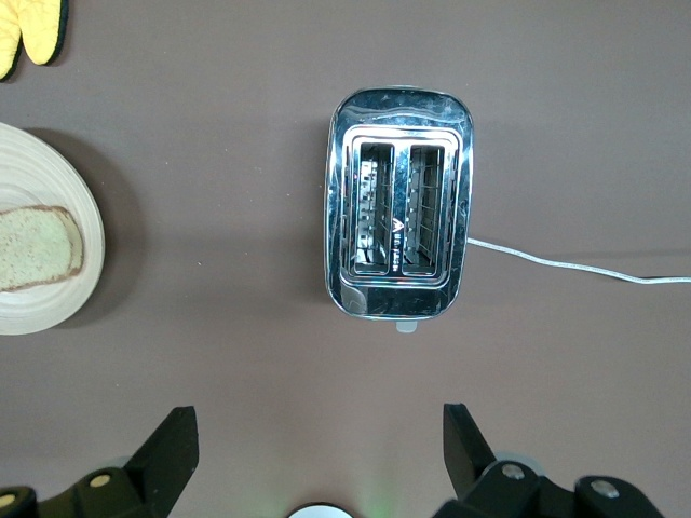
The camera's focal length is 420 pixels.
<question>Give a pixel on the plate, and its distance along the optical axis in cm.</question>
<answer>(43, 185), 58.7 cm</answer>
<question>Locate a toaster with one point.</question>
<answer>(400, 205)</answer>
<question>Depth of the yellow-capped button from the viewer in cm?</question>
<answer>no yellow-capped button in this image</answer>
